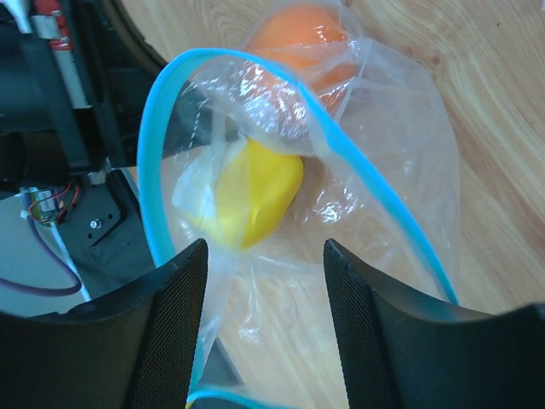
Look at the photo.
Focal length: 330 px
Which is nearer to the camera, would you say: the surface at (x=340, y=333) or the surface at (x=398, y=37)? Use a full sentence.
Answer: In the comparison between the surface at (x=340, y=333) and the surface at (x=398, y=37), the closer to the camera is the surface at (x=340, y=333).
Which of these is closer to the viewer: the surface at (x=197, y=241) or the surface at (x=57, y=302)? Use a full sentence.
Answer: Of the surface at (x=197, y=241) and the surface at (x=57, y=302), the camera is closer to the surface at (x=197, y=241).
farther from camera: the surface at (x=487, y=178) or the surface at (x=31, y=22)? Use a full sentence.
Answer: Between the surface at (x=31, y=22) and the surface at (x=487, y=178), the one that lies farther from the camera is the surface at (x=487, y=178).
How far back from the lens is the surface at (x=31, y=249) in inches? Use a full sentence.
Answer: The camera is separated from the surface at (x=31, y=249) by 16.3 inches.
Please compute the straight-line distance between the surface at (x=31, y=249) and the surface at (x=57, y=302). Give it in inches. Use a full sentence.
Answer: The actual distance between the surface at (x=31, y=249) and the surface at (x=57, y=302) is close to 3.1 inches.
